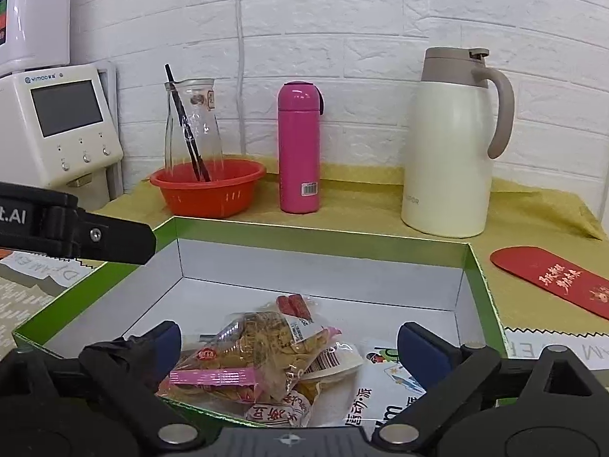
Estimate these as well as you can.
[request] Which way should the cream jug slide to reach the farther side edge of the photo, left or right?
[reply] Left.
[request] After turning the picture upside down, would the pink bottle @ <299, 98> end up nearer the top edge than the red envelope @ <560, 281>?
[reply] No.
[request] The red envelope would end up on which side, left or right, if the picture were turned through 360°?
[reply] Right.
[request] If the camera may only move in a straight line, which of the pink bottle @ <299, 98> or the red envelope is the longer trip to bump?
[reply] The pink bottle.
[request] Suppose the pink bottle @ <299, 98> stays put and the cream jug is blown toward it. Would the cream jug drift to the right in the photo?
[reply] No.
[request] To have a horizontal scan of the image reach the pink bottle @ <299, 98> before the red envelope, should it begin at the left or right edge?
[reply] Left.
